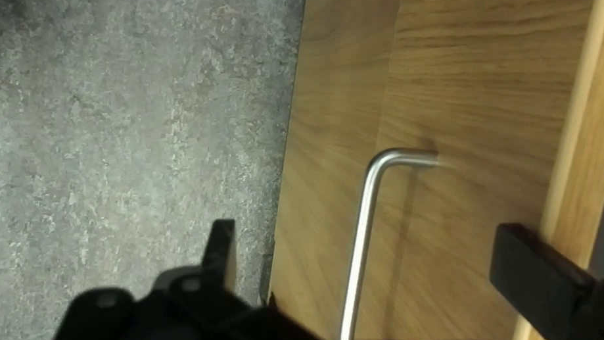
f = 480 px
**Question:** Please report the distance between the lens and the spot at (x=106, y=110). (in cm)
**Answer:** 91.1 cm or so.

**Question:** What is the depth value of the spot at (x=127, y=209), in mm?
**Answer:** The spot at (x=127, y=209) sits about 957 mm away.

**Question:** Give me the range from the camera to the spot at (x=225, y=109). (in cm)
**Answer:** Its depth is about 95.4 cm.

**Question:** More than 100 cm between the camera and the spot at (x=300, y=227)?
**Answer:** no

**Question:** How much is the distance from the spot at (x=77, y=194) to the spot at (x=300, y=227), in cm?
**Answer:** Roughly 50.0 cm.

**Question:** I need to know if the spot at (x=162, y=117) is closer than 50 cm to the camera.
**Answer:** no

